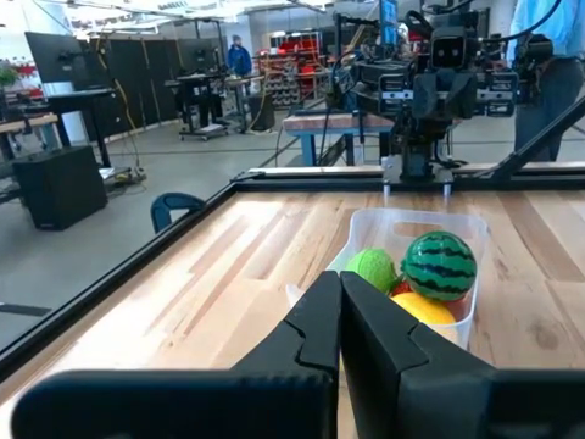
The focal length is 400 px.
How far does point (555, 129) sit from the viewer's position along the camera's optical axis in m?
0.623

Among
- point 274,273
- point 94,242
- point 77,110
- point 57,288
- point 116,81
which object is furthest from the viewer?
point 116,81

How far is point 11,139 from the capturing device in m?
3.591

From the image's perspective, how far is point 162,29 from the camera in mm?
5322

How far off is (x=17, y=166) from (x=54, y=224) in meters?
0.523

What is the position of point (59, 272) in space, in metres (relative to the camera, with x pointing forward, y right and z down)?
(2.550, -1.480, 0.337)

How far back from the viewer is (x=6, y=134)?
10.862 ft

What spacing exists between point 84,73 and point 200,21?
1.877 m

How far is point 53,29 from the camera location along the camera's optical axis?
4.250 metres

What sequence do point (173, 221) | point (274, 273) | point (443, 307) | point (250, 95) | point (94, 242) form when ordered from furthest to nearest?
point (250, 95)
point (94, 242)
point (173, 221)
point (274, 273)
point (443, 307)

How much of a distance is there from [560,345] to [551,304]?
65 mm

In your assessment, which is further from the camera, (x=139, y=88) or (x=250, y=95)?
(x=250, y=95)

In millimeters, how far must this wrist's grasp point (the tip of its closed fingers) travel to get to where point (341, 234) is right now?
475

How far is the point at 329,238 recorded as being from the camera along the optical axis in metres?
0.576

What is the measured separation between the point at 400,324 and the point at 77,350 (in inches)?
16.11

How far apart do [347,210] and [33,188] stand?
3.355 m

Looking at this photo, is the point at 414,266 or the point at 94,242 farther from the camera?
the point at 94,242

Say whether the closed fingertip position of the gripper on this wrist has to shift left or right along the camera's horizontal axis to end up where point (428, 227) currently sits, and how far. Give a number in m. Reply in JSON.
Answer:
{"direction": "right", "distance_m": 0.142}

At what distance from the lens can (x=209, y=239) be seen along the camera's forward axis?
2.029 feet

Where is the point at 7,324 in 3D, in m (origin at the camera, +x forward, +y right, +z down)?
(2.051, -1.450, 0.538)

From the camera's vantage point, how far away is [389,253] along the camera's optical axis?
449 millimetres

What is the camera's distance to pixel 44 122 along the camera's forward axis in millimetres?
3484

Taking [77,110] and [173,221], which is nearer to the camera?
[173,221]

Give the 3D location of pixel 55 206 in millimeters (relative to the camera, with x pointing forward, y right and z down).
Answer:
(3234, -1903, -103)

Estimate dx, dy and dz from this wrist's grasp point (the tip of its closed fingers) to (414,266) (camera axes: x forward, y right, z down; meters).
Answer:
(0.228, 0.092, 0.021)

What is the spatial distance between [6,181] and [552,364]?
437.7 centimetres

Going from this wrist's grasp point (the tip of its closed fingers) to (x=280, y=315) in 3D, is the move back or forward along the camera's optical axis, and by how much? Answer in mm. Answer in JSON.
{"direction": "forward", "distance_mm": 302}
